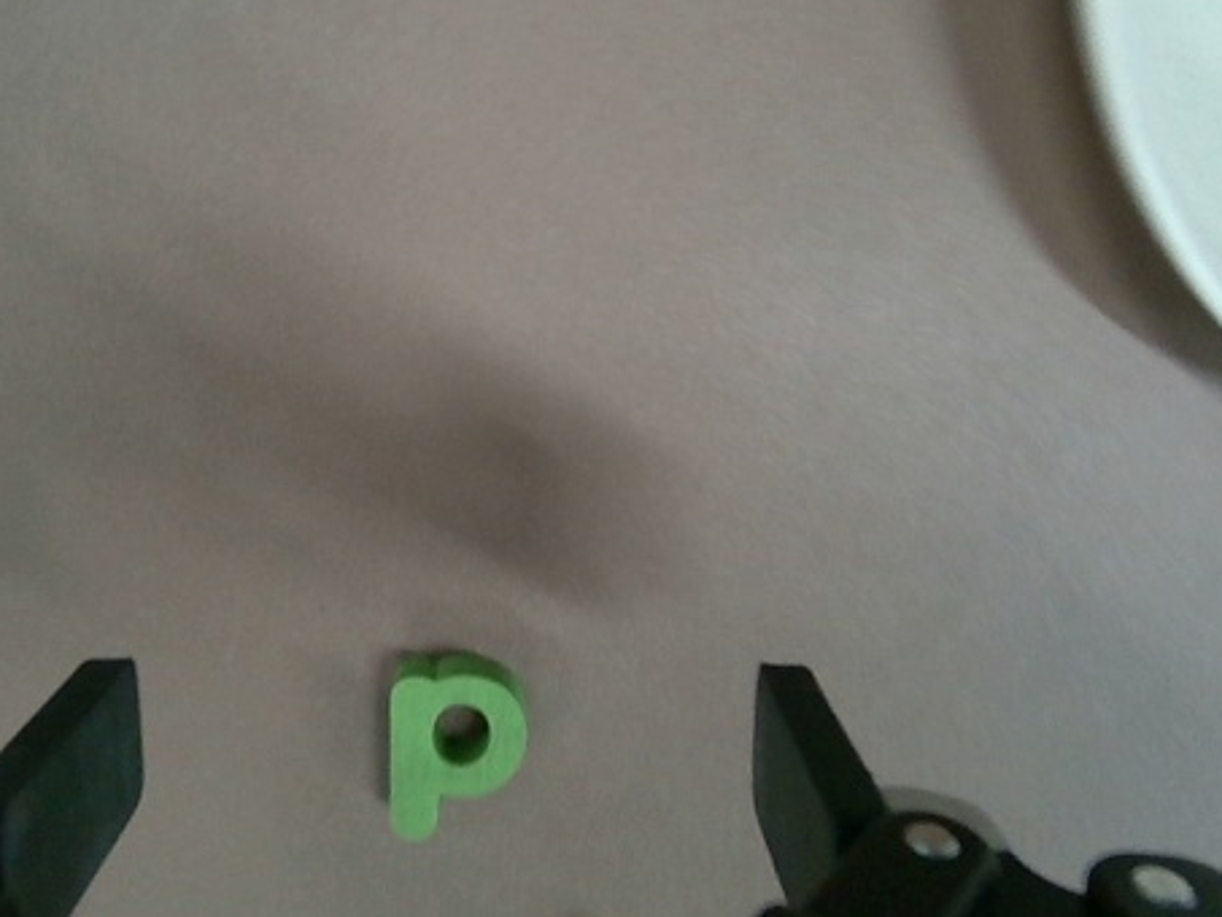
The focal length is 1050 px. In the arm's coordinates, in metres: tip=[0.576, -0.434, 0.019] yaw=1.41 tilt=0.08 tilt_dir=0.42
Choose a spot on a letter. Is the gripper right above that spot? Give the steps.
Letter: pixel (446, 740)
Where the gripper would land: (449, 663)
Error right in the image ≈ -0.001 m
Error up in the image ≈ -0.016 m
Image right, in the arm's axes = (cos(yaw), sin(yaw)) = (cos(1.41), sin(1.41)) = (0.160, 0.987)
Image up, in the arm's axes = (-sin(yaw), cos(yaw)) = (-0.987, 0.160)
Move = error right · image right + error up · image up = -0.001 · (0.160, 0.987) + (-0.016) · (-0.987, 0.160) = (0.016, -0.004) m
Target = tip + move = (0.576, -0.434) + (0.016, -0.004) = (0.592, -0.438) m
Length of the move = √(0.016² + (-0.004)²) = 0.016 m
Lined up (within 0.02 m)? 0.016 < 0.02, so yes
